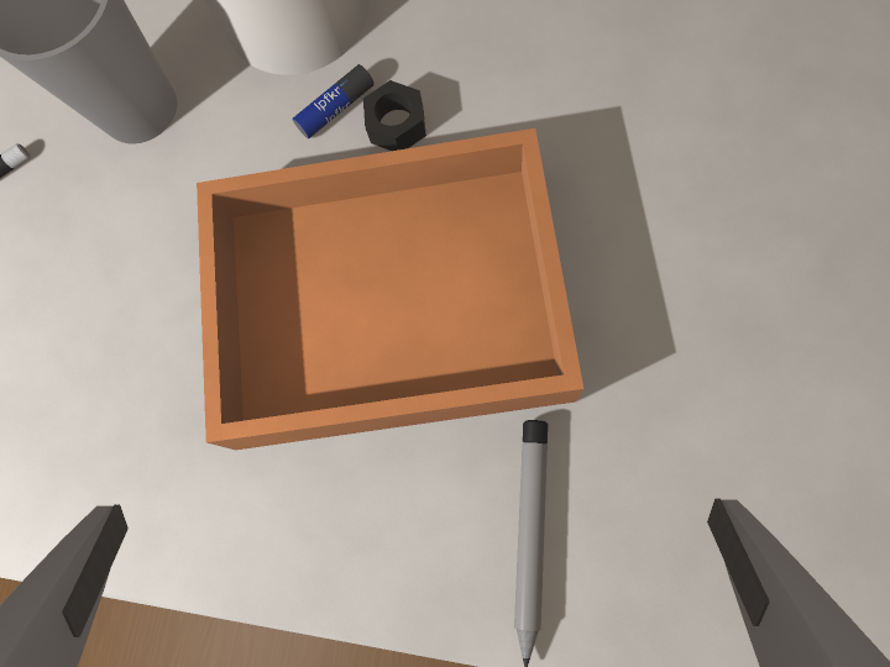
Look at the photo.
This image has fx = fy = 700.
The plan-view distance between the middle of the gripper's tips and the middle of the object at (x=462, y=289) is 121 millimeters.
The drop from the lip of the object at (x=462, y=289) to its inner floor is 29 millimeters.
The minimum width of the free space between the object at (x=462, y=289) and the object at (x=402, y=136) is 19 millimeters.
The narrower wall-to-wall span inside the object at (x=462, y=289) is 119 millimeters.
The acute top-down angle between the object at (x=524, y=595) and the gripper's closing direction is 85 degrees.
